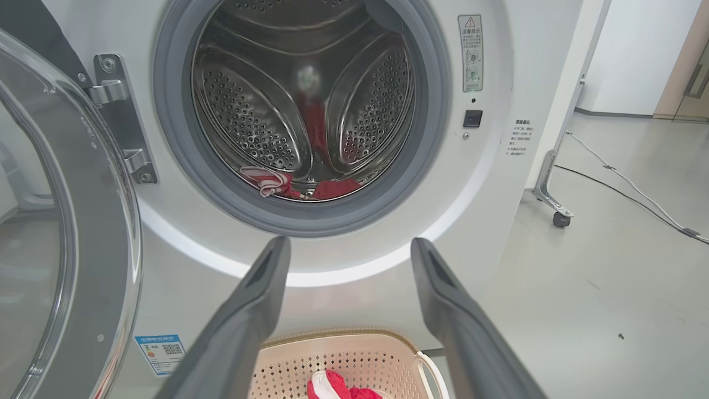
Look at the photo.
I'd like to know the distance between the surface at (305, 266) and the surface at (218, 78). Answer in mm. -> ~431 mm
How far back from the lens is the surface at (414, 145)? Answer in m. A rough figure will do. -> ~0.36 m
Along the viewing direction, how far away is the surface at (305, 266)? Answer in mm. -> ~416 mm
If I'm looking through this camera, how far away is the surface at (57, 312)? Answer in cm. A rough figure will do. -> ~21 cm
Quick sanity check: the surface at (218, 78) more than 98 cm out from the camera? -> no
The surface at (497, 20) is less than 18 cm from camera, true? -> no
